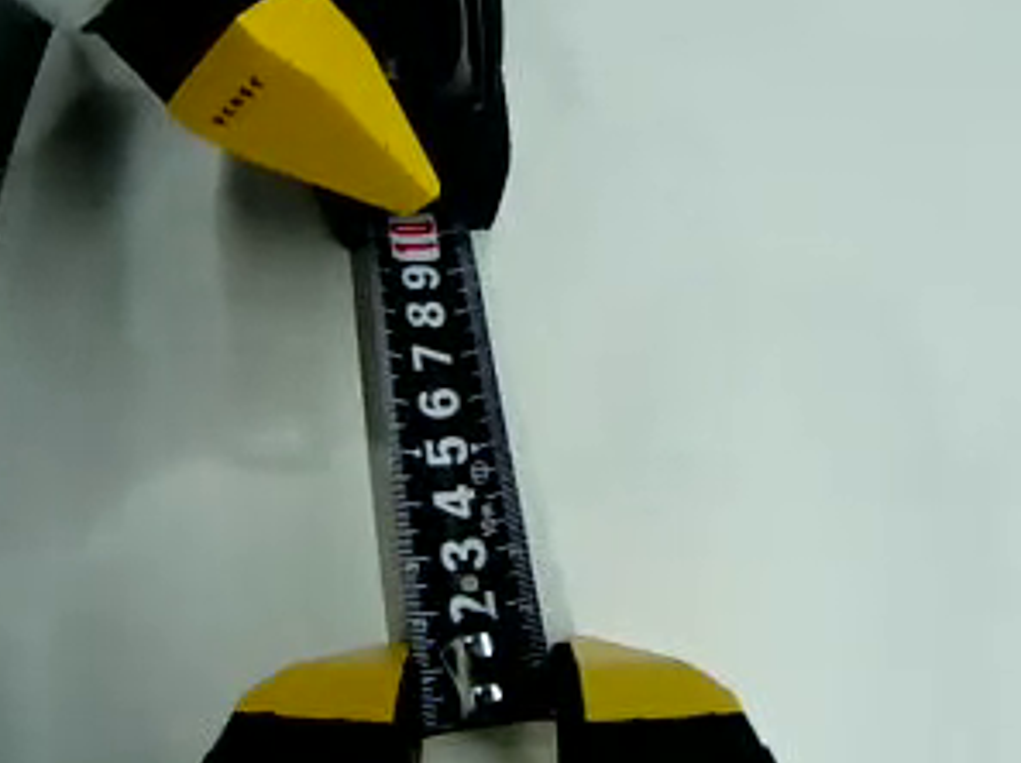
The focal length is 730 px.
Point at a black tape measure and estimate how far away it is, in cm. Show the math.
Location: (452, 510)
Endpoints: (379, 484), (511, 461)
Size in pixels = √((511 − 379)² + (484 − 461)²) = 134 px
True size ≈ 2.4 cm
Depth = focal length × true size ÷ size in pixels = 730 × 2.4 ÷ 134 = 13.1 cm
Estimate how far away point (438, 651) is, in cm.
11.2
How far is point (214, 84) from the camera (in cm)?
11.0
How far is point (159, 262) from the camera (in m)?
0.17
